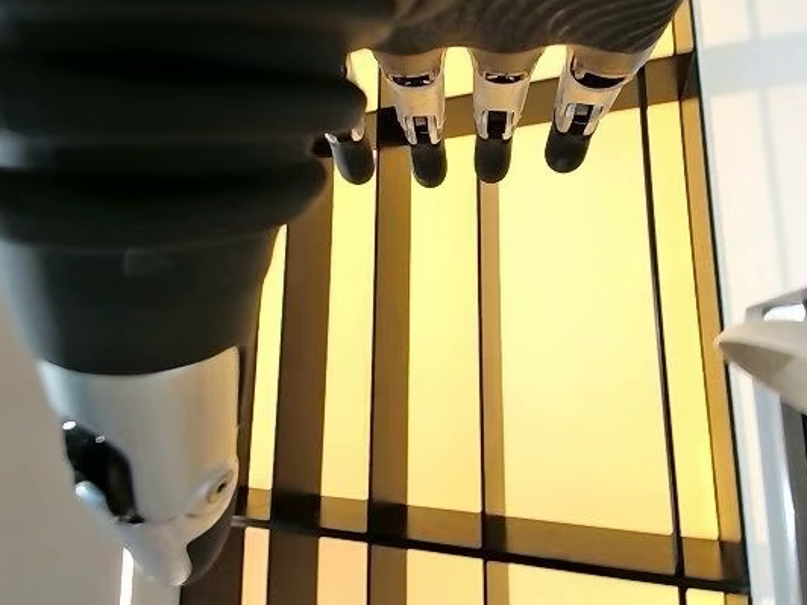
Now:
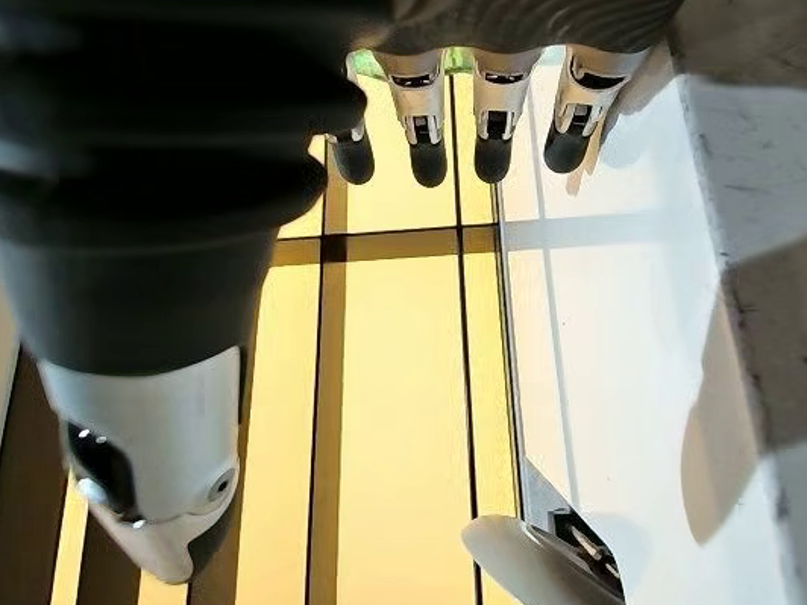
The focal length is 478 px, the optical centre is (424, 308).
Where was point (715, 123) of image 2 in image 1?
out of view
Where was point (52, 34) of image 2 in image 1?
on the gripper
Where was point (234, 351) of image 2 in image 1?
on the gripper
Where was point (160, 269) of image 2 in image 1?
on the gripper
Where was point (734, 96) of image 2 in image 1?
out of view
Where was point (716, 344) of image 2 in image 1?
out of view
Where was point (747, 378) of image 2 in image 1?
out of view
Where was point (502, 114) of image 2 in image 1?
on the gripper
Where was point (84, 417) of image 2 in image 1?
on the gripper
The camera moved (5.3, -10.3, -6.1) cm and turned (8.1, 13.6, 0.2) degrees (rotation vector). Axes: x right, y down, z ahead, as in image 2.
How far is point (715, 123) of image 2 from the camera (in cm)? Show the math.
Match in image 1: out of view, so can't triangulate
Depth ≈ 8.2 cm
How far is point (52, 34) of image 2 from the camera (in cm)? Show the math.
Match in image 1: it moves with the camera, so can't triangulate
Depth ≈ 4.6 cm
